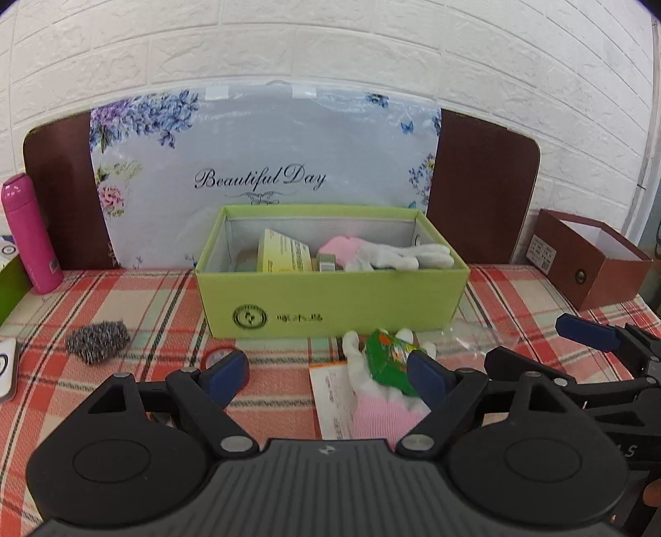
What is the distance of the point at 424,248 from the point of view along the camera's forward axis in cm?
32.3

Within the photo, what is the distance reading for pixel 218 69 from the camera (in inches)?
12.05

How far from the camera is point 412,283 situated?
0.299 m

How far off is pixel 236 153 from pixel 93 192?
0.749 feet

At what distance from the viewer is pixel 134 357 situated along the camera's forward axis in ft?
0.917

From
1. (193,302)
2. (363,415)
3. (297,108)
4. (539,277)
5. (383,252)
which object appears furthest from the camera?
(539,277)

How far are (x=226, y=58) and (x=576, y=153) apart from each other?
2.101 ft

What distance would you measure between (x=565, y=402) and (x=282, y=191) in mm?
385

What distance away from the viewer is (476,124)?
0.366 m

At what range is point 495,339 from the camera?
0.347 metres

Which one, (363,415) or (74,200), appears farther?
(74,200)

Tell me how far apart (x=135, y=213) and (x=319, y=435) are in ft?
1.227

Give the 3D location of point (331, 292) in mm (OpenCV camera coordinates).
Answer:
(5, 12, 294)

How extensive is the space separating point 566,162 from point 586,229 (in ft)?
0.637

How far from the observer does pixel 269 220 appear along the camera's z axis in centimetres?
40.7

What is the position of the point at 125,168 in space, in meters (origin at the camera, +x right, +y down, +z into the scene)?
(-0.271, -0.150, 0.330)

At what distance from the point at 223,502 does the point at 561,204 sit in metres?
0.703

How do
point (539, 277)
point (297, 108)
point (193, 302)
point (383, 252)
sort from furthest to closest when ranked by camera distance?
1. point (539, 277)
2. point (193, 302)
3. point (297, 108)
4. point (383, 252)

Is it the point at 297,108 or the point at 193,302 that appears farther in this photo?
the point at 193,302

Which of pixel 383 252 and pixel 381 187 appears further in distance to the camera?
pixel 381 187

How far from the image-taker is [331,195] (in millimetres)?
405

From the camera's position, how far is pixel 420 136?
0.370 metres

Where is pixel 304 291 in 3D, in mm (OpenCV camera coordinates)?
(-20, 11, 290)
